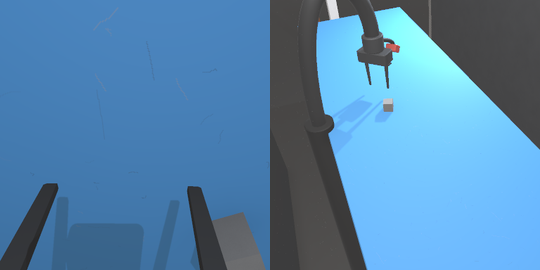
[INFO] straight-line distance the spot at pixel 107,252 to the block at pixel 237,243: 10 centimetres
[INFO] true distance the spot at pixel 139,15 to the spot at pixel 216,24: 3 centimetres
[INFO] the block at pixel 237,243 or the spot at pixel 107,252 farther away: the spot at pixel 107,252
